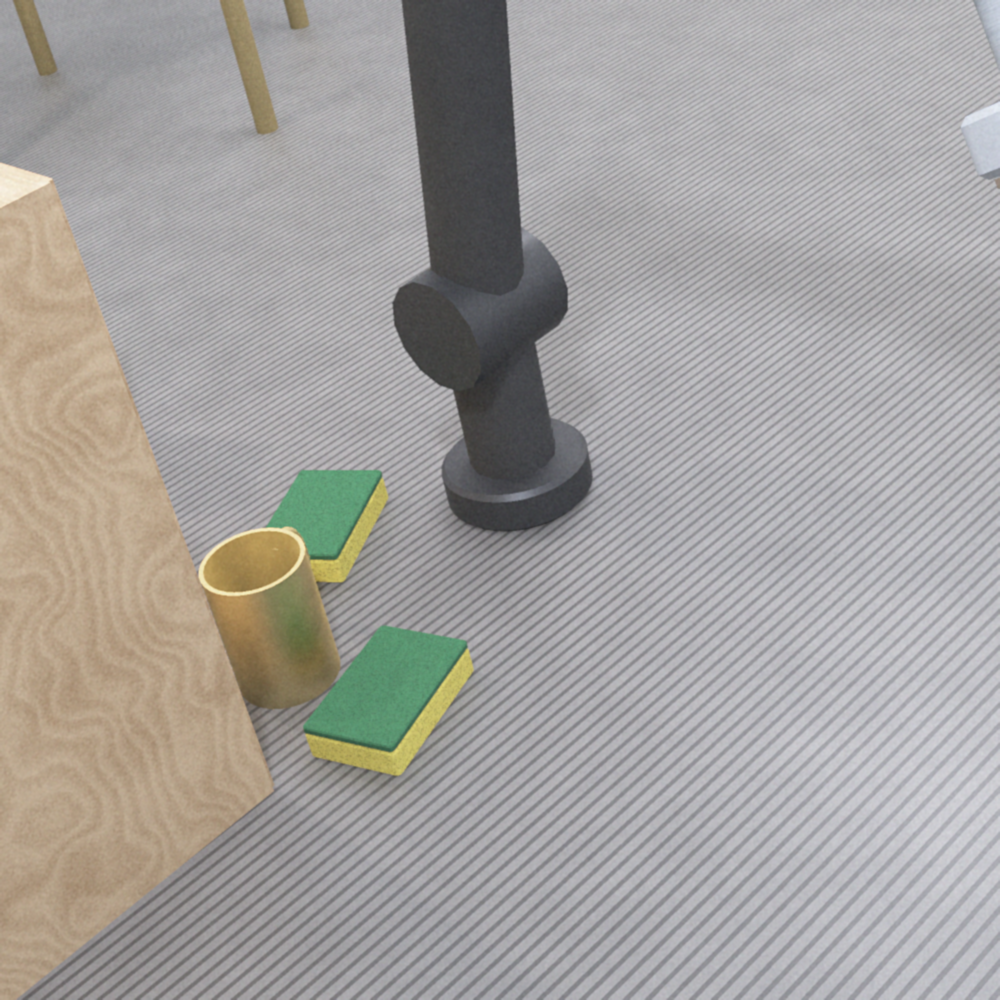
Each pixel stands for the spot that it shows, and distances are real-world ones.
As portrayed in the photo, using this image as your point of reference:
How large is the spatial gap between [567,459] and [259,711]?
31.2cm

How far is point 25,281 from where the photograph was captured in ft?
2.85

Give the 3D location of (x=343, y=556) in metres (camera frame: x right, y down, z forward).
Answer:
(-0.120, 0.043, 1.282)

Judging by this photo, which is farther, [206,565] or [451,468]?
[451,468]

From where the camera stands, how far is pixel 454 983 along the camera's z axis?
952 mm

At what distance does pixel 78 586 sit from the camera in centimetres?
94.8

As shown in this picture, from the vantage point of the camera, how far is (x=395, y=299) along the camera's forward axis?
1.23 metres

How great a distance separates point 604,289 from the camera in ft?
5.22

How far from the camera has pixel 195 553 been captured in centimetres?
135.6

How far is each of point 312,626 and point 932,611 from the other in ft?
1.39

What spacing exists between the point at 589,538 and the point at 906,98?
0.81m

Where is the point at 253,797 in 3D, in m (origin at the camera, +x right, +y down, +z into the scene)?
(-0.162, 0.195, 1.099)

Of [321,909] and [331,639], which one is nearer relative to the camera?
[321,909]

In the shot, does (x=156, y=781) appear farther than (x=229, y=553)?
No

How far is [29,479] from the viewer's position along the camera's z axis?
2.967 feet

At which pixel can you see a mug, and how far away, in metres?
(272, 618), 1.133 metres

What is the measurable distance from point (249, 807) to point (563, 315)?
433mm

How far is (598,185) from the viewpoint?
178.3cm
